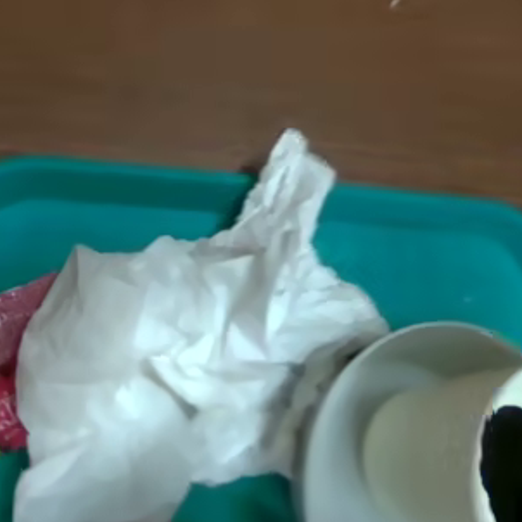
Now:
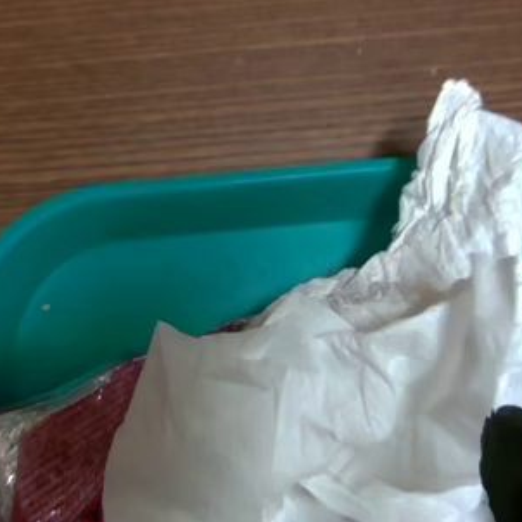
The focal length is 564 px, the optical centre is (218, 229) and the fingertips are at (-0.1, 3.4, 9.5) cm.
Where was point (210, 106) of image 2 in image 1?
[128, 117]
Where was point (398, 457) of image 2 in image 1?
[212, 353]
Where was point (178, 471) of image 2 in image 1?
[76, 332]
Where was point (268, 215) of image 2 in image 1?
[158, 199]
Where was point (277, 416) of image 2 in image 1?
[142, 308]
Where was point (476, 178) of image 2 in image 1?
[292, 193]
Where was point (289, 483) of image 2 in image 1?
[142, 356]
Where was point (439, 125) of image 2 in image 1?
[277, 156]
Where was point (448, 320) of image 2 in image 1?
[252, 265]
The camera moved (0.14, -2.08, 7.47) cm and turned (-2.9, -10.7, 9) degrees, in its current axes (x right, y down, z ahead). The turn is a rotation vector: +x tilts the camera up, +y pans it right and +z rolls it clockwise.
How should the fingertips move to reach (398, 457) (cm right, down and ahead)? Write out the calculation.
In image 1: (212, 353)
Lens distortion: small
Corrected for the turn = (212, 353) rotated by (2.9, 10.7, -9) degrees = (335, 317)
Disparity in y = 317 - 457 = -140 px
Pixels from centre = 317 - 229 = 88 px
Depth = (focal length * move down - pixels from centre * move ahead) / disparity = (564 * (-2.08) - 88 * 7.47) / (-140) = (-1173.12 - 657.36) / (-140) = -1830.48 / (-140) = 13.1 cm
Right of the camera = (x - centre x) * depth / focal length = (398 - 218) * 13.1 / 564 = 4.2 cm
Down from the camera = (y - centre y) * depth / focal length = (457 - 229) * 13.1 / 564 = 5.3 cm
Offset = (right, down, depth) - fingertips = (4.2, 5.3, 13.1) - (-0.1, 3.4, 9.5) = (4.3, 1.9, 3.6) cm
Between the fingers? no
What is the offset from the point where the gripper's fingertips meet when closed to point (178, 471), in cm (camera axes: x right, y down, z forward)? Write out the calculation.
In image 1: (76, 332)
Lens distortion: small
Corrected for the turn = (76, 332) rotated by (2.9, 10.7, -9) degrees = (199, 313)
Disparity in y = 313 - 471 = -158 px
Pixels from centre = 313 - 229 = 84 px
Depth = (focal length * move down - pixels from centre * move ahead) / disparity = (564 * (-2.08) - 84 * 7.47) / (-158) = (-1173.12 - 627.48) / (-158) = -1800.6 / (-158) = 11.4 cm
Right of the camera = (x - centre x) * depth / focal length = (178 - 218) * 11.4 / 564 = -0.8 cm
Down from the camera = (y - centre y) * depth / focal length = (471 - 229) * 11.4 / 564 = 4.9 cm
Offset = (right, down, depth) - fingertips = (-0.8, 4.9, 11.4) - (-0.1, 3.4, 9.5) = (-0.7, 1.5, 1.9) cm
Between the fingers? no
